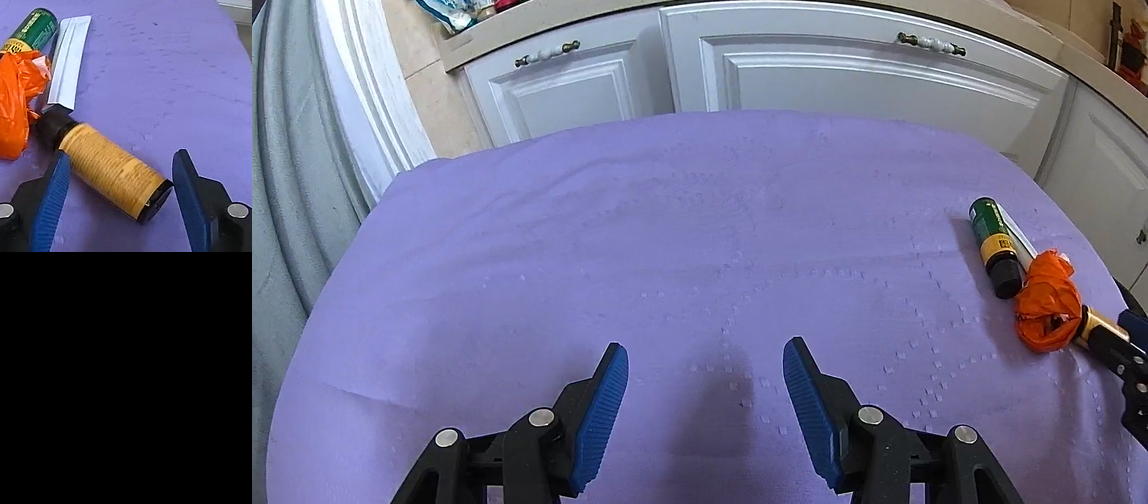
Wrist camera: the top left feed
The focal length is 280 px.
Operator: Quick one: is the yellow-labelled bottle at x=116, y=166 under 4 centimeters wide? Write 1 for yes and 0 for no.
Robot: 1
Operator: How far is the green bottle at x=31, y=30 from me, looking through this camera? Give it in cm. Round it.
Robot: 18 centimeters
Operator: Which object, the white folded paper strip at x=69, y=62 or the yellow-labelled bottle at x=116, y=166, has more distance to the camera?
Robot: The white folded paper strip
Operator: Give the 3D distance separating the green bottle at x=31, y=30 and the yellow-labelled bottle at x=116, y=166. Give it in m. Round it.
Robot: 0.11 meters
